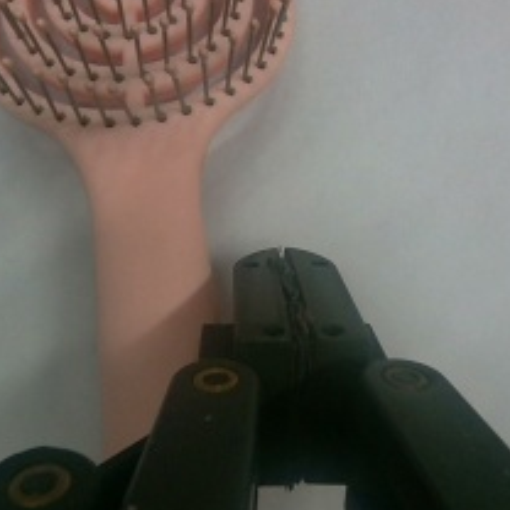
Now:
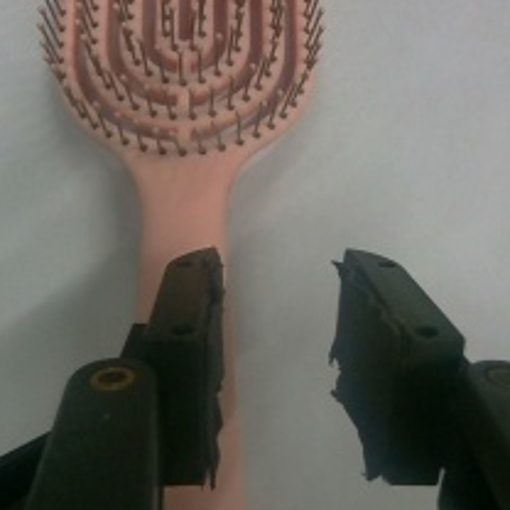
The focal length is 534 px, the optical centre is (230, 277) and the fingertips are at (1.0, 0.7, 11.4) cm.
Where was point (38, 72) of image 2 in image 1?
out of view
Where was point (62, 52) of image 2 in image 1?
out of view
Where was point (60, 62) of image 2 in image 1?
out of view
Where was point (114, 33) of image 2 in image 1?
out of view
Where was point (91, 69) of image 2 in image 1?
[10, 32]
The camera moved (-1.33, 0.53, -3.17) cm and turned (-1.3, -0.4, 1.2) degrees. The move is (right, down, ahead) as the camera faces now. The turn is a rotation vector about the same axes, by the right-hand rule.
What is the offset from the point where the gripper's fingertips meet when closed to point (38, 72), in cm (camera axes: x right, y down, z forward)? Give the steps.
In image 1: out of view, so can't triangulate
Depth by eye ≈ 14.9 cm
Right of the camera = (x − centre x) × depth ÷ focal length = (38 − 230) × 14.9 ÷ 534 = -5.4 cm
Down from the camera = (y − centre y) × depth ÷ focal length = (72 − 277) × 14.9 ÷ 534 = -5.7 cm
From the fingertips = (right, down, depth) − fingertips = (-5.4, -5.7, 14.9) − (1.0, 0.7, 11.4) = (-6.4, -6.4, 3.5) cm
Would the fingertips close on that exact spot? no
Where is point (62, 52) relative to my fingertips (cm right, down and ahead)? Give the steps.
In image 1: out of view, so can't triangulate
Depth by eye ≈ 13.9 cm
Right of the camera = (x − centre x) × depth ÷ focal length = (62 − 230) × 13.9 ÷ 534 = -4.4 cm
Down from the camera = (y − centre y) × depth ÷ focal length = (52 − 277) × 13.9 ÷ 534 = -5.9 cm
From the fingertips = (right, down, depth) − fingertips = (-4.4, -5.9, 13.9) − (1.0, 0.7, 11.4) = (-5.4, -6.6, 2.5) cm
Would the fingertips close on that exact spot? no
